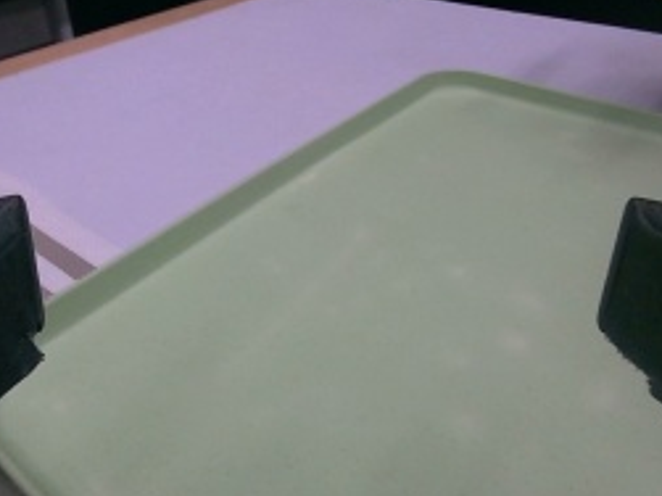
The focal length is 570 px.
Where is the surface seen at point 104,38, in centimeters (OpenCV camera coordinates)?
(-21.5, -19.9, 52.2)

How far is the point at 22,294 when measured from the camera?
0.077 metres

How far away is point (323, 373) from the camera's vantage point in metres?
0.208

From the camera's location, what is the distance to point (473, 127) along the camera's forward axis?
0.371 m

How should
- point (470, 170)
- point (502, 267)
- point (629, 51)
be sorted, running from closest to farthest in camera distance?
point (502, 267) → point (470, 170) → point (629, 51)

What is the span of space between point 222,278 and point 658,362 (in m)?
0.189

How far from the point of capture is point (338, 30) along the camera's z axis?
0.546 meters

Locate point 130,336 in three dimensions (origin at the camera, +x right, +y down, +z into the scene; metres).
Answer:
(-0.078, 0.034, 0.216)

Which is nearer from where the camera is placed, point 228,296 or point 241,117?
point 228,296

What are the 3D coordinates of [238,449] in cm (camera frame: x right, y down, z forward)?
(-3.0, 6.4, 18.2)

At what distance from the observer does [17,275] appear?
0.251ft

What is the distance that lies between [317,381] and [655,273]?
142mm

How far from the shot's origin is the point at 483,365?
0.215 m

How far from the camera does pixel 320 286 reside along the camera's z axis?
0.245 m

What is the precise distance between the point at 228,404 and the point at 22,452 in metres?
0.067

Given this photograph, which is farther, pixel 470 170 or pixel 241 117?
pixel 241 117

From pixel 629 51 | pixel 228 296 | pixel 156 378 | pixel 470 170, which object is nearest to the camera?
pixel 156 378

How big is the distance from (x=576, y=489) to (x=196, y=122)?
0.300 metres

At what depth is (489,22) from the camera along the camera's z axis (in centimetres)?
57.6

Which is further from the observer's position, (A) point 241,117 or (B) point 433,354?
(A) point 241,117

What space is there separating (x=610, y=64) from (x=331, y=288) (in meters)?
0.369

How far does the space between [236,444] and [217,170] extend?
0.183m

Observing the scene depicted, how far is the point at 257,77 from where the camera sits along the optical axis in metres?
0.441
